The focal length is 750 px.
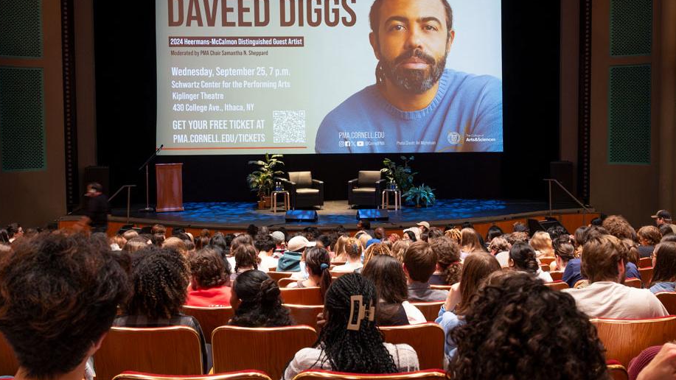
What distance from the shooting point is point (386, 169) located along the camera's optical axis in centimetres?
1351

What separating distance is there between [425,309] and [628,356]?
1.18 m

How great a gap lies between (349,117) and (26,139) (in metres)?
5.61

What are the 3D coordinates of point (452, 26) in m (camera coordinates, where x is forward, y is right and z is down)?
(13.73, 2.12, -3.03)

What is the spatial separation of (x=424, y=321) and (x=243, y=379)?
1.59m

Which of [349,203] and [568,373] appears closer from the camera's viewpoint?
[568,373]

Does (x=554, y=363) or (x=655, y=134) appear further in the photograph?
(x=655, y=134)

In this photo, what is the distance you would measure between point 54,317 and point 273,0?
12.8 meters

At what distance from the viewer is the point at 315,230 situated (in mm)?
10952

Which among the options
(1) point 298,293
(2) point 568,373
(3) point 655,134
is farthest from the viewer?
(3) point 655,134

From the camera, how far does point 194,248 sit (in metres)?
6.68

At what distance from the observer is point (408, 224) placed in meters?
11.5

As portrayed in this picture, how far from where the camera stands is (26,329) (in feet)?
4.90

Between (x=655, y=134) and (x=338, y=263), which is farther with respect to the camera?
(x=655, y=134)

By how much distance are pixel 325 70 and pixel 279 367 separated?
1117 centimetres

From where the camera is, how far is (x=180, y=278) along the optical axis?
3.18 m

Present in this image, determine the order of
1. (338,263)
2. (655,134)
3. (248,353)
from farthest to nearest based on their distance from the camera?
(655,134) > (338,263) > (248,353)

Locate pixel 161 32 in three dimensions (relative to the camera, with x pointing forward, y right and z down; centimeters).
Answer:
(1377, -321, -289)

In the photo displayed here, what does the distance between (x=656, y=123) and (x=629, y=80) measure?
891mm

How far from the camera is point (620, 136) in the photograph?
13.1 meters

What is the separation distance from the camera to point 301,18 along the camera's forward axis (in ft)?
45.1

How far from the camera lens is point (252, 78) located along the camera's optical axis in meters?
13.8

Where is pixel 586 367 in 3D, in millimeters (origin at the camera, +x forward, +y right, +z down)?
(1306, 438, 314)
